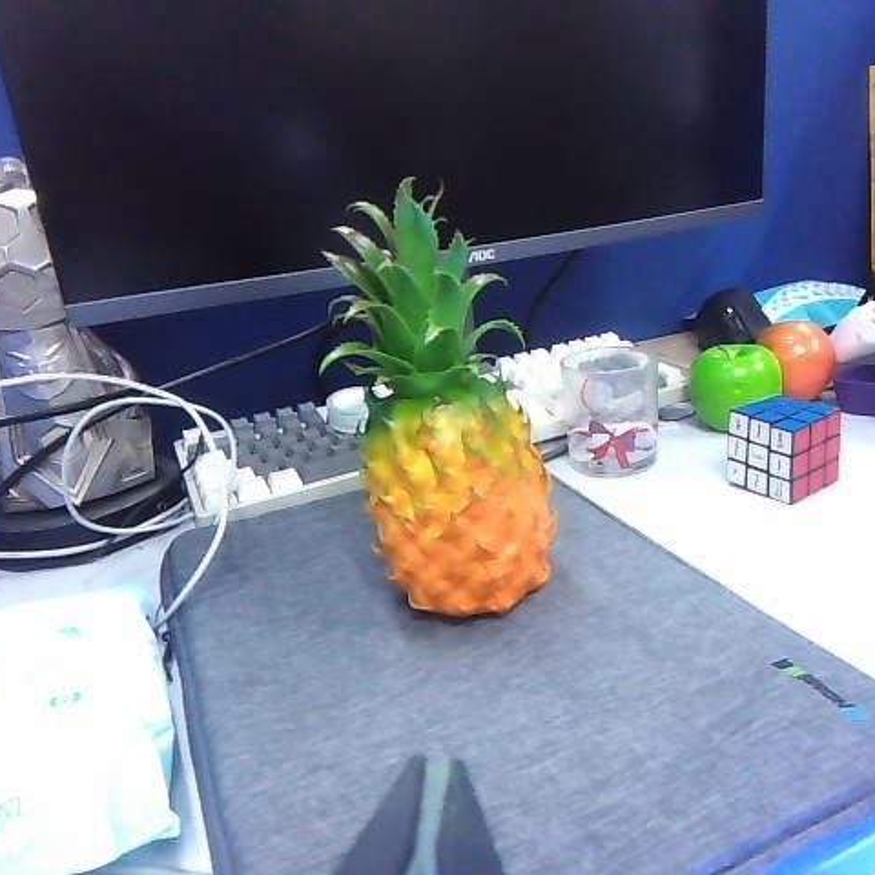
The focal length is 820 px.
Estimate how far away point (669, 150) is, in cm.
74.9
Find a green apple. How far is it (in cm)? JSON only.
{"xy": [733, 374], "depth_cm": 71.3}
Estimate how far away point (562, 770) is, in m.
0.33
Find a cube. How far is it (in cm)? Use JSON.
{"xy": [782, 438], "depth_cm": 58.3}
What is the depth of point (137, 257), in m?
0.57
